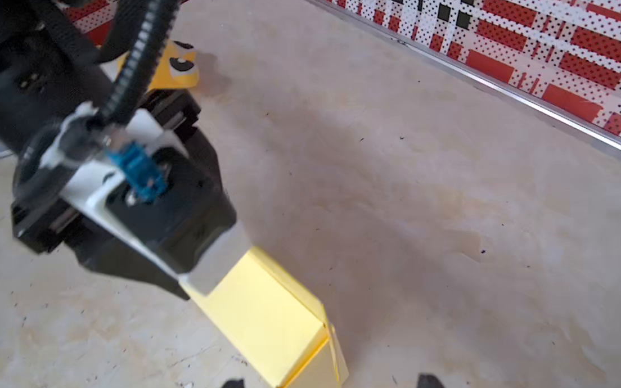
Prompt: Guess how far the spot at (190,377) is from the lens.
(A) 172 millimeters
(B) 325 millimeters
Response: (B)

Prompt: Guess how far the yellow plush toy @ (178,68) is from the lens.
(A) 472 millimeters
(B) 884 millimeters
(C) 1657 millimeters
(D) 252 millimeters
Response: (A)

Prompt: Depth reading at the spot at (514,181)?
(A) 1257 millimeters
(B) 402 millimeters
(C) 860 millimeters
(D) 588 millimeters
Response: (B)

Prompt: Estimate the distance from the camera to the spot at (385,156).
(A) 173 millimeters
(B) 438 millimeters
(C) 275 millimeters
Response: (B)

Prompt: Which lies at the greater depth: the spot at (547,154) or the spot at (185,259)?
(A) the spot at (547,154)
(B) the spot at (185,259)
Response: (A)

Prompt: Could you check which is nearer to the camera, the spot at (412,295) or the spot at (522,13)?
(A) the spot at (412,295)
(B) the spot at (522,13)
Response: (A)

